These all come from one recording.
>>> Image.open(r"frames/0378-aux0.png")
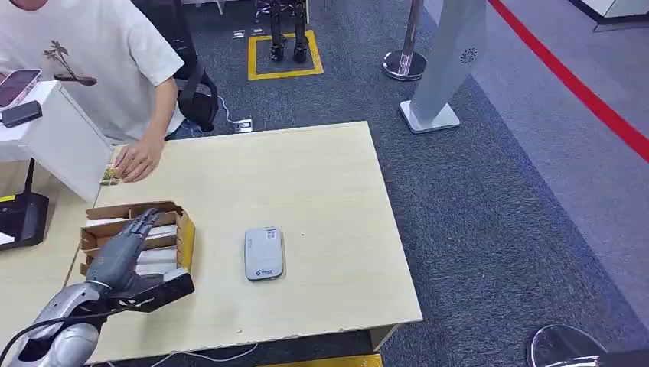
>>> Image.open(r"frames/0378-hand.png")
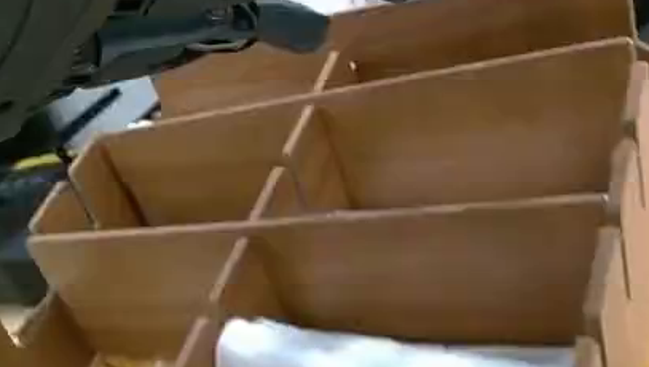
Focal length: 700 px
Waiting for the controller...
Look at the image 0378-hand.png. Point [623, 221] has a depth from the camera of 14.2 cm.
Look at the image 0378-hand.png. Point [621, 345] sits 14.1 cm from the camera.
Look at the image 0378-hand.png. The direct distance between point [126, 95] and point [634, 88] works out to 64.8 cm.
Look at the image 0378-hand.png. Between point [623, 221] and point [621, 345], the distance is 2.7 cm.
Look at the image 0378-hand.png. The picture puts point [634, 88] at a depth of 16.3 cm.
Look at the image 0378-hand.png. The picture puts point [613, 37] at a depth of 19.7 cm.
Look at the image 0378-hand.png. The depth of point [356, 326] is 19.7 cm.
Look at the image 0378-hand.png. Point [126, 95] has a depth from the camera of 74.6 cm.
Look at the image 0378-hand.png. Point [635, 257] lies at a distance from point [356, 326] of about 8.0 cm.
